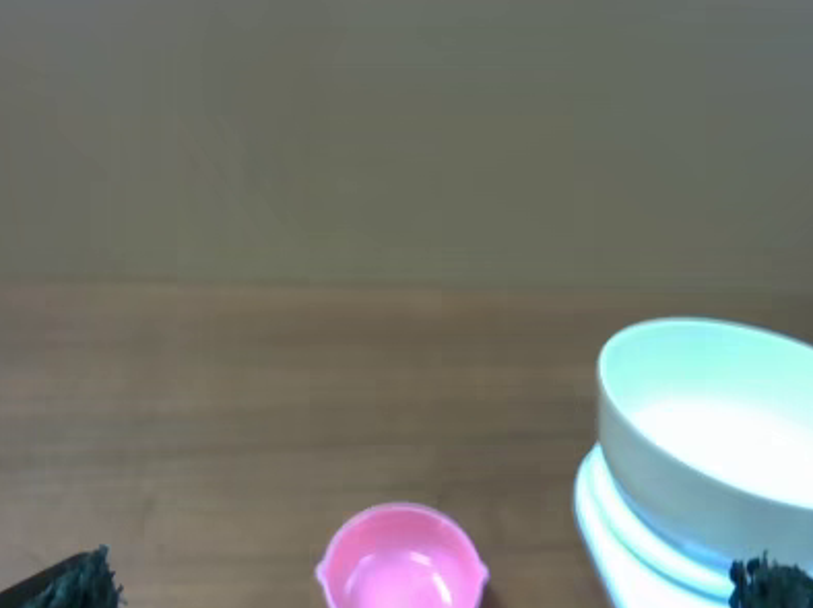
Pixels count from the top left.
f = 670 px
**If a hook dragged the scale at [669, 590] horizontally until it reached the nearer side edge of the picture, would it move right or left?**
right

**If this photo were printed on thin paper and viewed from the back against a light, which side would the scale at [669, 590] be on, left or right?**
left

